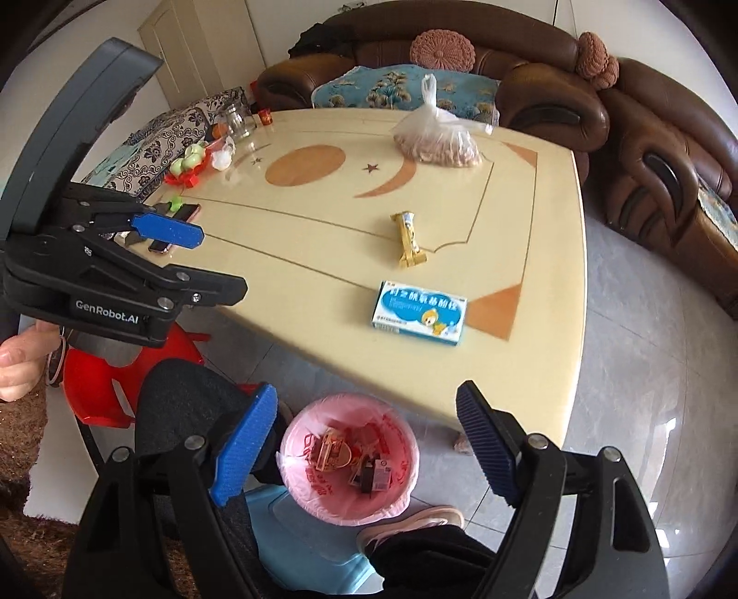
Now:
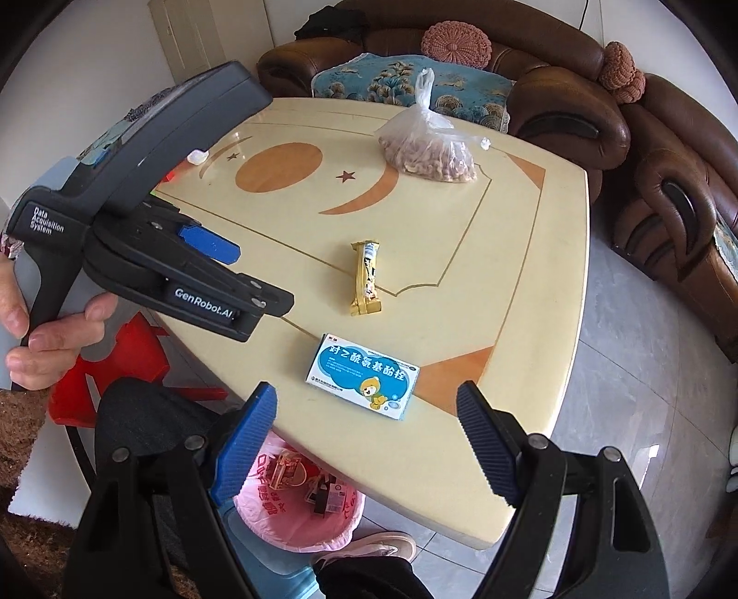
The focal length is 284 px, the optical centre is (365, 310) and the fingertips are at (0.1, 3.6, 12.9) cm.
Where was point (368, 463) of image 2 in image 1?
[434, 389]
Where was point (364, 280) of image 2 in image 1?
[408, 239]
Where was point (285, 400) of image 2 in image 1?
[350, 344]
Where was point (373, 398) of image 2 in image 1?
[433, 326]
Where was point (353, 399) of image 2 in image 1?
[416, 329]
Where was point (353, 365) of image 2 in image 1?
[412, 302]
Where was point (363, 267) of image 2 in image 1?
[406, 230]
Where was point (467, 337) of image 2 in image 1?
[499, 277]
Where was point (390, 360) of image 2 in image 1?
[443, 295]
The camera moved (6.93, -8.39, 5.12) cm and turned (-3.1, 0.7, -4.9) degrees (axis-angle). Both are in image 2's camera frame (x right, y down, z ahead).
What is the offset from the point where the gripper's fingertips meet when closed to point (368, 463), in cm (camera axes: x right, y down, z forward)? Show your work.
Match in image 1: (434, 389)
Lens distortion: too large to triangulate
Depth ≈ 27.5 cm
Right of the camera ≈ 0.3 cm
Down from the camera ≈ 16.5 cm
Offset = (right, down, depth) − fingertips = (0.3, 16.5, 27.5) − (0.1, 3.6, 12.9) = (0.2, 12.9, 14.6) cm
Between the fingers? no
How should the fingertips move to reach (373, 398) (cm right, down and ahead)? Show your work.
Match in image 1: (433, 326)
Lens distortion: small
Corrected for the turn = (433, 326) rotated by (3.1, -0.7, 4.9) degrees = (428, 316)
Parallax in y = 316 − 398 = -82 px
Pixels from centre = 316 − 310 = 6 px
Depth = (focal length × move down − pixels from centre × move ahead) ÷ parallax = (284 × (-8.39) − 6 × 5.12) ÷ (-82) = (-2382.76 − 30.72) ÷ (-82) = -2413.48 ÷ (-82) = 29.4 cm
Right of the camera ≈ 0.8 cm
Down from the camera ≈ 9.3 cm
Offset = (right, down, depth) − fingertips = (0.8, 9.3, 29.4) − (0.1, 3.6, 12.9) = (0.7, 5.7, 16.5) cm
Between the fingers? no
